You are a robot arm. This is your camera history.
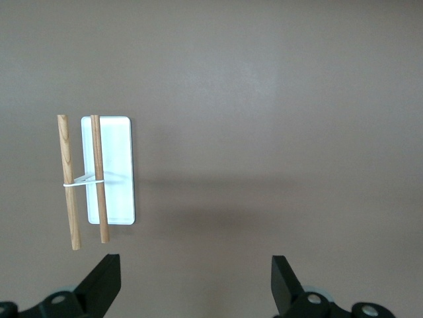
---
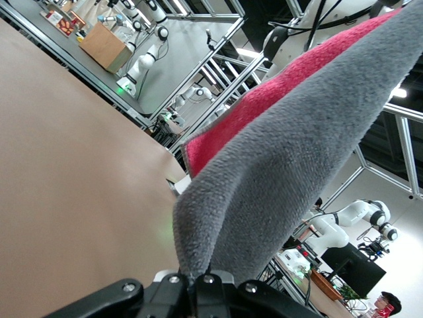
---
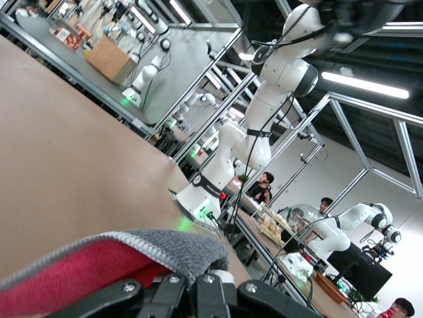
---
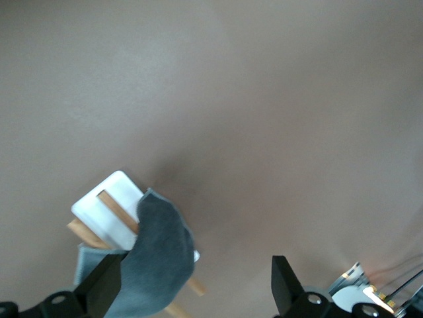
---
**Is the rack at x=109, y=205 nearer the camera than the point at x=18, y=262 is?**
Yes

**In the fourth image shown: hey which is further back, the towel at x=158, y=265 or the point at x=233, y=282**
The point at x=233, y=282

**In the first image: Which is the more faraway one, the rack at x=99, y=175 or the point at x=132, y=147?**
The point at x=132, y=147

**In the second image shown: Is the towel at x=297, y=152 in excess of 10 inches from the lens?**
No

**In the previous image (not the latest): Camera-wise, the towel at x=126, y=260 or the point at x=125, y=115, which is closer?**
The towel at x=126, y=260

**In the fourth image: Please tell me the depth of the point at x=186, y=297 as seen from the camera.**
21.0 inches

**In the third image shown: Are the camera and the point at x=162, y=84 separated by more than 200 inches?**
No

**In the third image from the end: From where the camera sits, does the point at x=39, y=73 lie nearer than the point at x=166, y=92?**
Yes

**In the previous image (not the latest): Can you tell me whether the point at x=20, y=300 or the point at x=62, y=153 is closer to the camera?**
The point at x=20, y=300

